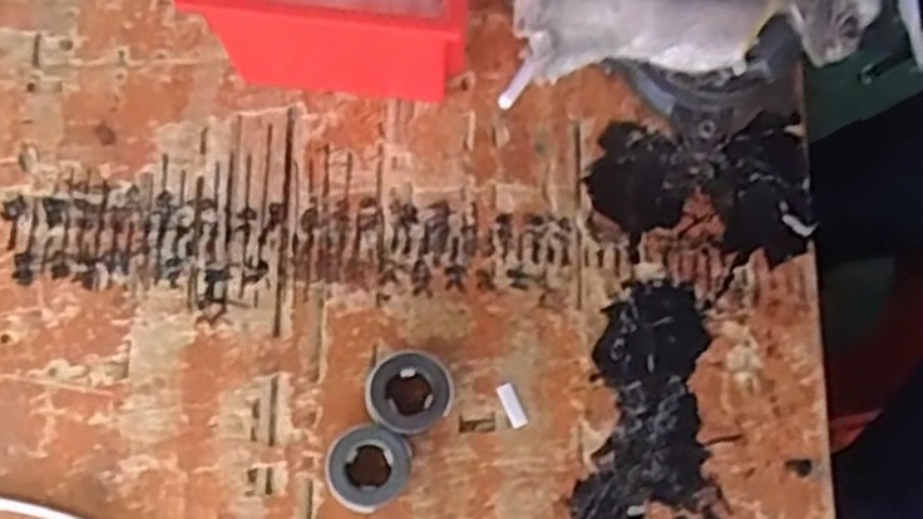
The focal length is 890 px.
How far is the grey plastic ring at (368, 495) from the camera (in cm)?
50.5
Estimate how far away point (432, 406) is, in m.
0.501
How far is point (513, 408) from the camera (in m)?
0.529
